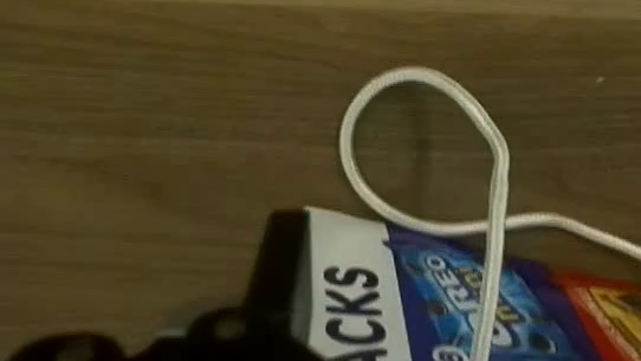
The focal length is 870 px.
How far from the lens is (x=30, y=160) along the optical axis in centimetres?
41.2

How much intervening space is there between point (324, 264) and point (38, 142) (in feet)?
0.479

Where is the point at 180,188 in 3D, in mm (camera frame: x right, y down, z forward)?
(-66, 3, 417)

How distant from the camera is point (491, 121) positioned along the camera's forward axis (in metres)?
0.393

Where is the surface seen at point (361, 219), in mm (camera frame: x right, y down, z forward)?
(20, 19, 422)

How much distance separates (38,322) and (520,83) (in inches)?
10.49

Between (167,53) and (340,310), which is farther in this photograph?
(167,53)

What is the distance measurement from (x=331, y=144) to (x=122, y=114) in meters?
0.096

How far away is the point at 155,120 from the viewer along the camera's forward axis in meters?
0.402

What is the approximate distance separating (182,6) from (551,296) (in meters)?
0.209

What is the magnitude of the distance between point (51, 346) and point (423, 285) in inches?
10.63

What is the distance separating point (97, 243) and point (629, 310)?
254mm

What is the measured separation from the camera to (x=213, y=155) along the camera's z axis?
409 mm

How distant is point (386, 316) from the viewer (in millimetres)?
342

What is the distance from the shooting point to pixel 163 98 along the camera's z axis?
397mm

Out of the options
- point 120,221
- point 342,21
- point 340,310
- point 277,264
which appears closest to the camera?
point 277,264

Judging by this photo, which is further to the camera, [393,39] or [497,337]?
[393,39]

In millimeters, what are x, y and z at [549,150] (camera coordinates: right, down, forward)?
(109, -14, 405)

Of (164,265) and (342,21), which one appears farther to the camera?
(164,265)

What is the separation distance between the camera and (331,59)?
1.270 ft

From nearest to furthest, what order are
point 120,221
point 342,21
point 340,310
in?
1. point 340,310
2. point 342,21
3. point 120,221

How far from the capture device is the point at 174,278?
0.440m

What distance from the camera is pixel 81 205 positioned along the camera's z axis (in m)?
0.422
